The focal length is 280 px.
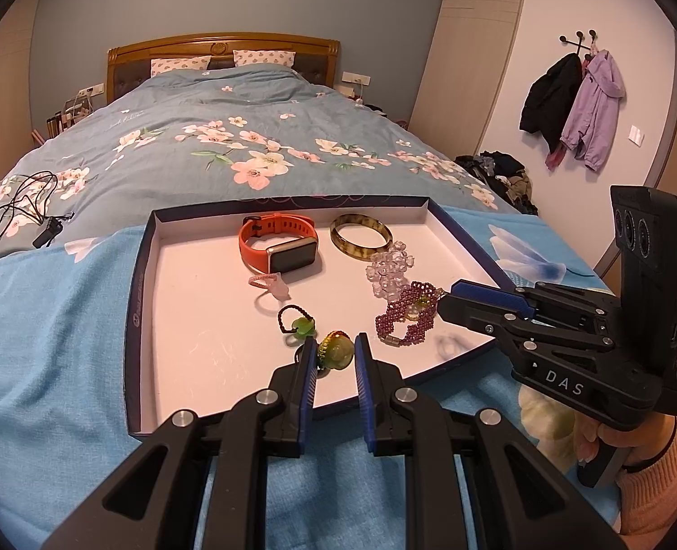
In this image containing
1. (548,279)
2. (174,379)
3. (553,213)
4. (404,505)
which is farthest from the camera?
(553,213)

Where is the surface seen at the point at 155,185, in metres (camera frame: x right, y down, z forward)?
(-0.295, -0.145, 0.361)

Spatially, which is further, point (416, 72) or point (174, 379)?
point (416, 72)

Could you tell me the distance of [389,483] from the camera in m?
0.12

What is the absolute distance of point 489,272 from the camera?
247mm

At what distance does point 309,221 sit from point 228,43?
2.05 meters

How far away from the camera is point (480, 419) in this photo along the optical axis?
65 millimetres

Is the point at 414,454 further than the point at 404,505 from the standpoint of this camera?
No

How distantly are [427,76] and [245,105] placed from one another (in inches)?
72.90

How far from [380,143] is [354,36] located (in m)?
1.62

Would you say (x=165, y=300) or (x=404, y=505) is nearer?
(x=404, y=505)

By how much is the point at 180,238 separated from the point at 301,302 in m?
0.13

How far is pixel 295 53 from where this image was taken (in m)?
1.51

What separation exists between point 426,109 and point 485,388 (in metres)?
2.58

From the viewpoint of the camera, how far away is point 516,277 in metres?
0.28

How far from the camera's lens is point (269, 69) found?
4.532ft

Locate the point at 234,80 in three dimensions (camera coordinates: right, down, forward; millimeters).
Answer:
(-618, -1163, 1280)

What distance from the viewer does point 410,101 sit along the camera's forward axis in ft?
7.21

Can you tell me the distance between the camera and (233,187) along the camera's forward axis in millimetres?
407

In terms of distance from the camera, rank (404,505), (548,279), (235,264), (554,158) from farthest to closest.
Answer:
1. (554,158)
2. (548,279)
3. (235,264)
4. (404,505)

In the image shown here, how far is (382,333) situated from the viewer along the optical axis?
19.2 cm

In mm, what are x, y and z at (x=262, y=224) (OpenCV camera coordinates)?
(-67, -45, 237)

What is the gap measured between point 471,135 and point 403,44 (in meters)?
1.04
